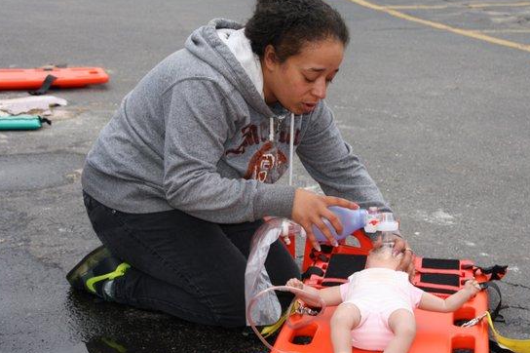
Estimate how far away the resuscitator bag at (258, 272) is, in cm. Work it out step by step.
Edges: (273, 218), (260, 326)
Physical size ~ 37.9 cm
Size in the image = sqrt((273 - 260)**2 + (326 - 218)**2) = 109 px
Focal length ~ 970 px
Depth = focal length * physical size / size in the image = 970 * 37.9 / 109 = 337.3 cm
